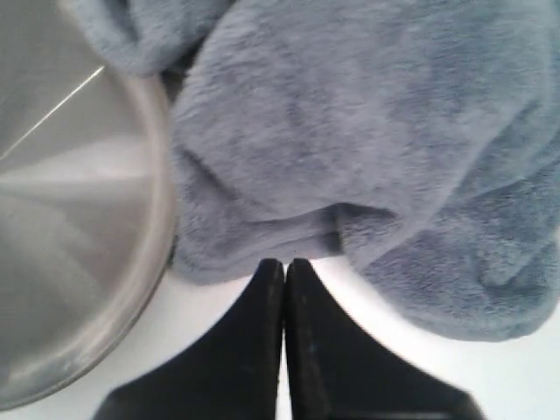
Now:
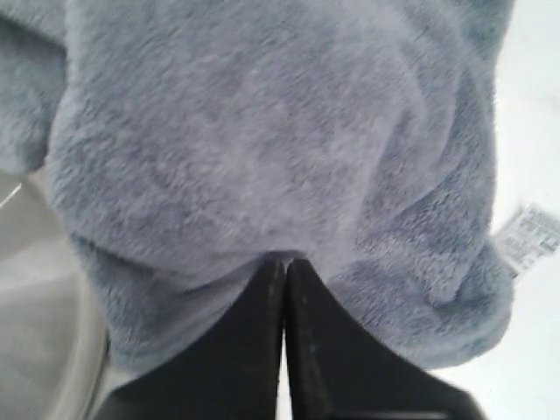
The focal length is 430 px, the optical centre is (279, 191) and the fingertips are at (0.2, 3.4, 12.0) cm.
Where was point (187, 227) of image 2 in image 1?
[298, 166]
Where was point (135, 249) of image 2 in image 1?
[239, 175]
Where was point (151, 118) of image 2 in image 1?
[311, 55]
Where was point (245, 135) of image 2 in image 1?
[385, 89]
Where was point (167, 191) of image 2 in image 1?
[296, 129]
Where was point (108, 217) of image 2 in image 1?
[229, 140]
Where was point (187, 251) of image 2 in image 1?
[286, 188]
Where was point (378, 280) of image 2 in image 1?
[440, 251]
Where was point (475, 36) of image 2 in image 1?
out of view
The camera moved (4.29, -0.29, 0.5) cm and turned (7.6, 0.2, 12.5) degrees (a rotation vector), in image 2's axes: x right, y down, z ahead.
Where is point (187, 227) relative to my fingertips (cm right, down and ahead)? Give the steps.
Match in image 1: (298, 166)
Lens distortion: small
Without the rotation = (298, 166) rotated by (-7.6, -0.2, -12.5) degrees = (297, 219)
Shift in x = 297 − 187 = 110 px
Pixels from centre = 297 − 279 = 18 px
Depth = (focal length × move right − pixels from centre × move ahead) / shift = (430 × 4.29 − 18 × 0.5) / 110 = (1844.7 − 9) / 110 = 1835.7 / 110 = 16.7 cm
Right of the camera = (x − centre x) × depth / focal length = (187 − 279) × 16.7 / 430 = -3.6 cm
Down from the camera = (y − centre y) × depth / focal length = (227 − 191) × 16.7 / 430 = 1.4 cm
From the fingertips = (right, down, depth) − fingertips = (-3.6, 1.4, 16.7) − (0.2, 3.4, 12.0) = (-3.8, -2.0, 4.7) cm
Between the fingers? no
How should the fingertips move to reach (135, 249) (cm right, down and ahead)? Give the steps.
Match in image 1: (239, 175)
Lens distortion: small
Without the rotation = (239, 175) rotated by (-7.6, -0.2, -12.5) degrees = (241, 241)
Shift in x = 241 − 135 = 106 px
Pixels from centre = 241 − 279 = -38 px
Depth = (focal length × move right − pixels from centre × move ahead) / shift = (430 × 4.29 − (-38) × 0.5) / 106 = (1844.7 − (-19)) / 106 = 1863.7 / 106 = 17.6 cm
Right of the camera = (x − centre x) × depth / focal length = (135 − 279) × 17.6 / 430 = -5.9 cm
Down from the camera = (y − centre y) × depth / focal length = (249 − 191) × 17.6 / 430 = 2.4 cm
From the fingertips = (right, down, depth) − fingertips = (-5.9, 2.4, 17.6) − (0.2, 3.4, 12.0) = (-6.1, -1.0, 5.6) cm
Between the fingers? no
